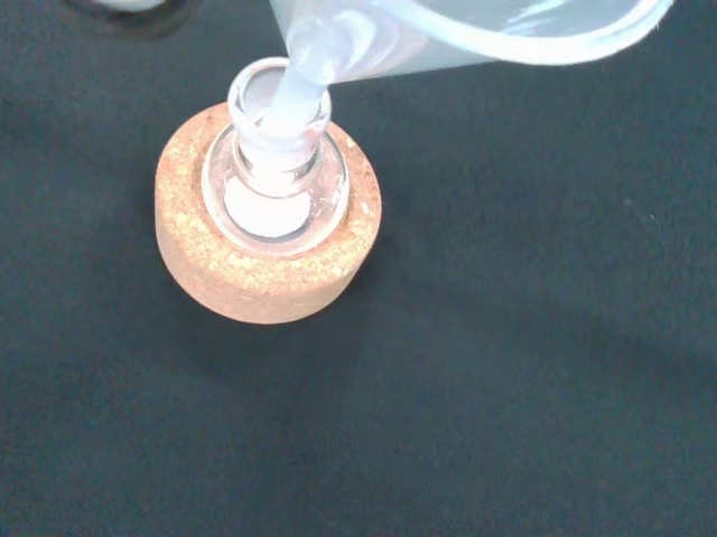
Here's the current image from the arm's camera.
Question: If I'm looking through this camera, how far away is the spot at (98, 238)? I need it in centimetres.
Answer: 24.5

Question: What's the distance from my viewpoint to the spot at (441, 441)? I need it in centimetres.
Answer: 25.0

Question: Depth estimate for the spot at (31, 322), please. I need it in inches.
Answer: 9.0

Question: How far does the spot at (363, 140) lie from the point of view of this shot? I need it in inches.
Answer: 11.6

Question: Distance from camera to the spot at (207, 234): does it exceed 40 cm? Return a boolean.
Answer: False

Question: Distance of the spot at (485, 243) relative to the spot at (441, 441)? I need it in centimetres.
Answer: 8.7

